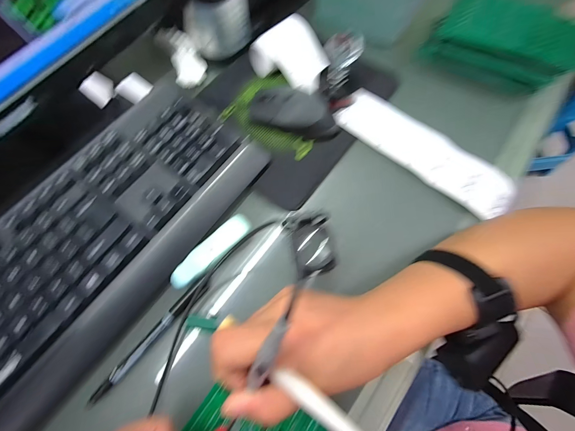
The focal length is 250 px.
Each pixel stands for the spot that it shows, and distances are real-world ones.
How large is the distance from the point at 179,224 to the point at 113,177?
0.267ft

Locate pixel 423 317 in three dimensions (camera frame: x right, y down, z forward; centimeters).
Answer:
(9.7, 7.2, 17.6)

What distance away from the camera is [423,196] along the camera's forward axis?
286 mm

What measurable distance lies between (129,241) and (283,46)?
0.29 metres

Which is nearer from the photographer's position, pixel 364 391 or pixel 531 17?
pixel 364 391

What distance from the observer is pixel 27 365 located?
208mm

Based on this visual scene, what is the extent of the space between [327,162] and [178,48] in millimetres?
257

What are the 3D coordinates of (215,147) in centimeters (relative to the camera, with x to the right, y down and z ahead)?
(-7.8, -7.4, 27.0)

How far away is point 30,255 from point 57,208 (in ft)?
0.16

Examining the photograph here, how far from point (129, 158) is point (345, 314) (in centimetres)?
26.0

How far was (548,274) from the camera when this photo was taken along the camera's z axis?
0.627ft

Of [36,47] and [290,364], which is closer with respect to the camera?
[290,364]

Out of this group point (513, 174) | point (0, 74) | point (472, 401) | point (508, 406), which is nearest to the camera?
point (0, 74)

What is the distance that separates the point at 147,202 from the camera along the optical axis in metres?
0.25

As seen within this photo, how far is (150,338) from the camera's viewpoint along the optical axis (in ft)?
0.75

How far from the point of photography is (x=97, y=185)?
9.86 inches

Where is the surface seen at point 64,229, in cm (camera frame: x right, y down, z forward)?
(-21.1, 1.3, 23.5)

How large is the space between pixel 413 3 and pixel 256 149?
0.913 ft

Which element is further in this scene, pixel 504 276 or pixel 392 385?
pixel 392 385

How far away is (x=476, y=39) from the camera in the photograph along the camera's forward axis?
12.10 inches

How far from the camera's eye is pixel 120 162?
0.26 meters

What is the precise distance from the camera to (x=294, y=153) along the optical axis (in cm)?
30.3

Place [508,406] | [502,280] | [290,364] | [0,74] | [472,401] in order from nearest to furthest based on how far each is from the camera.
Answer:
[290,364], [502,280], [0,74], [472,401], [508,406]
